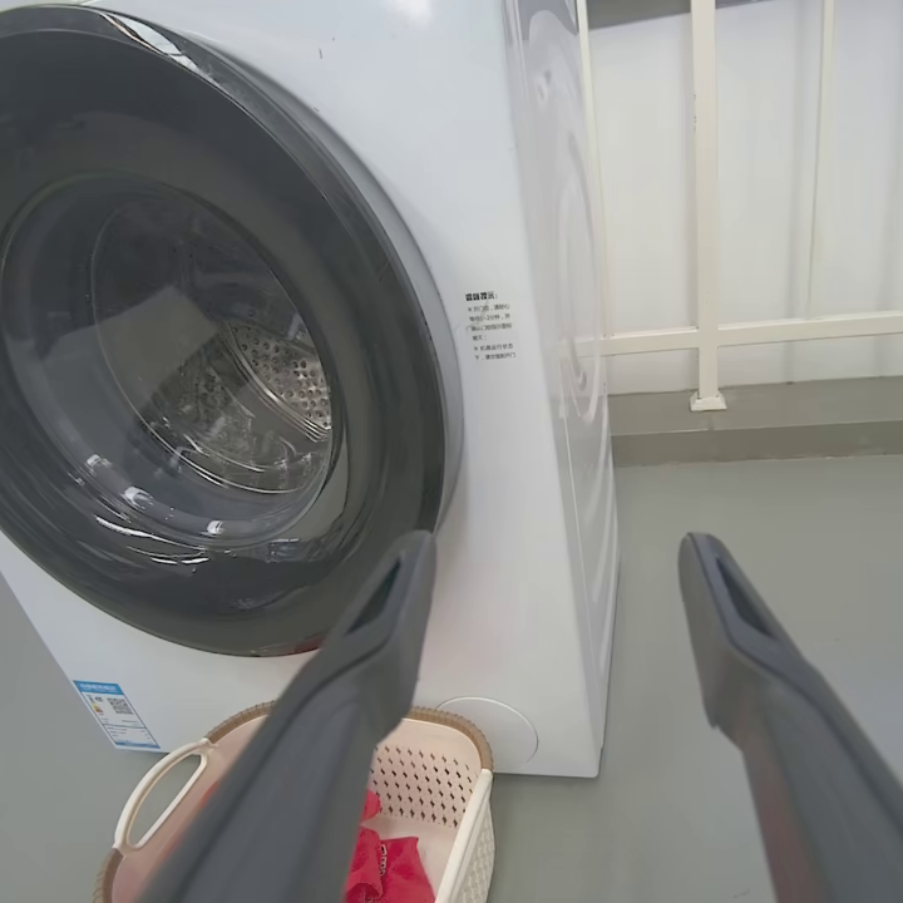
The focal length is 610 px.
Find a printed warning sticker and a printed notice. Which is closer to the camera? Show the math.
Printed warning sticker: at (105, 700), depth ≈ 64.9 cm
Printed notice: at (484, 309), depth ≈ 39.9 cm
Depths: 39.9 < 64.9
Answer: printed notice
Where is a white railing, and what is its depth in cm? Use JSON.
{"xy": [707, 336], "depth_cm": 114.5}
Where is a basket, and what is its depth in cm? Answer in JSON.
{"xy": [434, 760], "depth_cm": 53.3}
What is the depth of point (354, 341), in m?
0.384
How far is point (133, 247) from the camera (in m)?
0.506
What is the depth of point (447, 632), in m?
0.518
